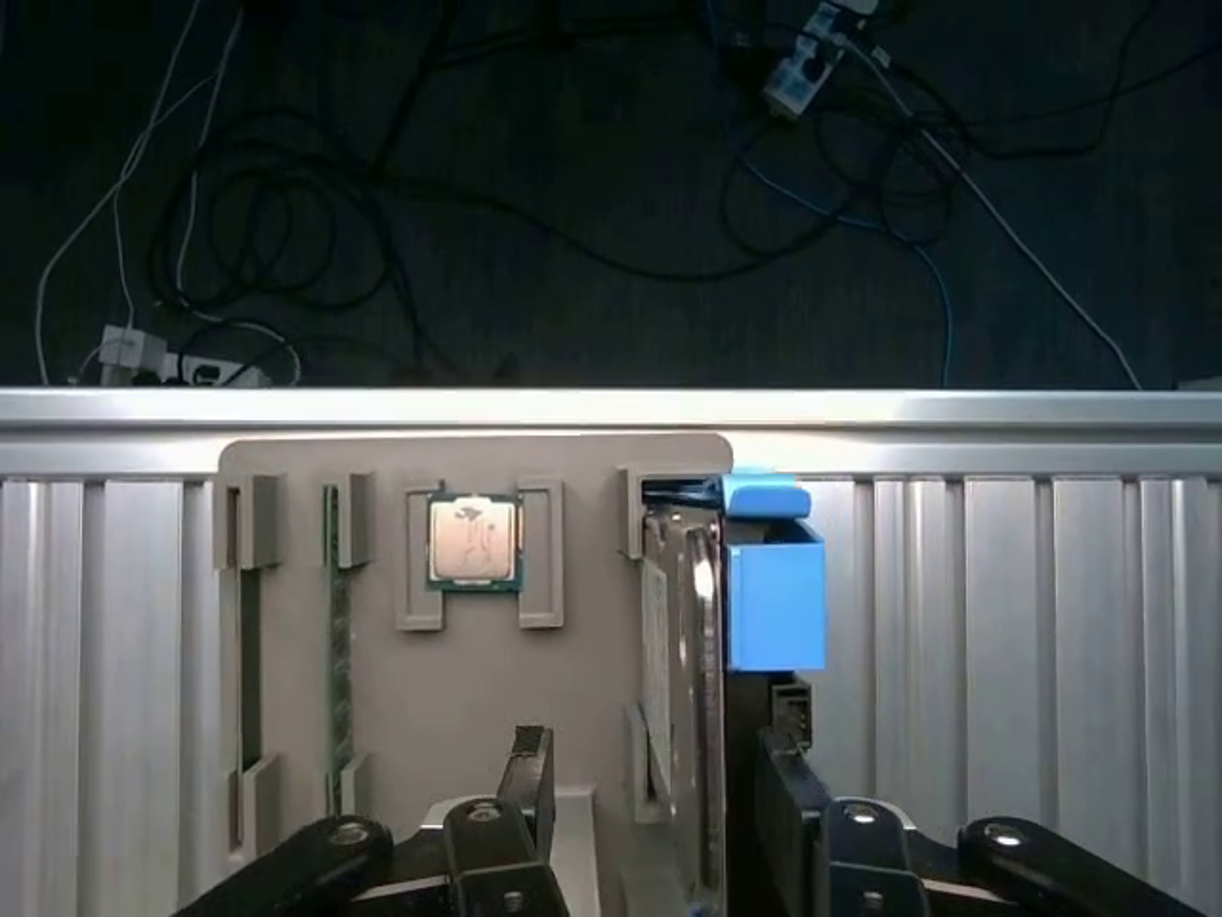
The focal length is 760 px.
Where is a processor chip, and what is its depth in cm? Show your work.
Position in the image: (472, 530)
Edge pixels: (474, 495), (474, 589)
Size in the image = 589 − 495 = 94 px
Actual size ≈ 3.6 cm
Depth = focal length × actual size / size in the image = 760 × 3.6 / 94 = 29.1 cm
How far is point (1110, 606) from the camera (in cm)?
32.1
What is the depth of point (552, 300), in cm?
115.9
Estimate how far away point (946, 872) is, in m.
0.104
